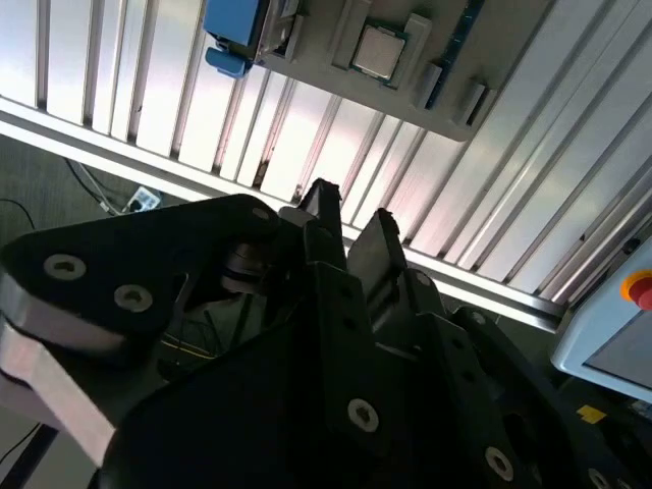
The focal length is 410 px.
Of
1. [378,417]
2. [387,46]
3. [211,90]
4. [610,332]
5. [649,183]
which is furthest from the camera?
[610,332]

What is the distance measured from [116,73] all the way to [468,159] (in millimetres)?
314

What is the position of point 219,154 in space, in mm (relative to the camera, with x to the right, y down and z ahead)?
(-97, -82, 377)

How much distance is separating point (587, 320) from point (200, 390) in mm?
445

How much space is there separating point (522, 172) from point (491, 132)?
1.97 inches

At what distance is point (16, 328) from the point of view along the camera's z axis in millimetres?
64

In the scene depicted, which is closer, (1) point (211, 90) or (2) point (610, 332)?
(1) point (211, 90)

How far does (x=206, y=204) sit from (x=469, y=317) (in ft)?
0.262

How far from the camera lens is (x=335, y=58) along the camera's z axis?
1.018 ft

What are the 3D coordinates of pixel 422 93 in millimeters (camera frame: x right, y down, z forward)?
(76, -116, 312)

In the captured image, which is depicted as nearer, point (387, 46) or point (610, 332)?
point (387, 46)

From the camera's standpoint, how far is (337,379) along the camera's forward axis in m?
0.068

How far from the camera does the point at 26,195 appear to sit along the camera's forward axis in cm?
136.0

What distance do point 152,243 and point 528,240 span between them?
40.2 centimetres

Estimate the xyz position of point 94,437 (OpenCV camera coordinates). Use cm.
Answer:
(-3.5, 3.0, 6.1)

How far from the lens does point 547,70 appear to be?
1.060 feet

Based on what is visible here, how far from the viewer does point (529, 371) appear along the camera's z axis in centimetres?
10.3

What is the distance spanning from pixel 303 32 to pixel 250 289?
0.265m

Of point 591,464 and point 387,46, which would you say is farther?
point 387,46

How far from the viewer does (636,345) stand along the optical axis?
1.382ft

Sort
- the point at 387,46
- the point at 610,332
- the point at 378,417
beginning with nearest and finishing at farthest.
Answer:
the point at 378,417
the point at 387,46
the point at 610,332

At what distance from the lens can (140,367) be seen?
68 mm

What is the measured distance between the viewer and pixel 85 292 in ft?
0.216
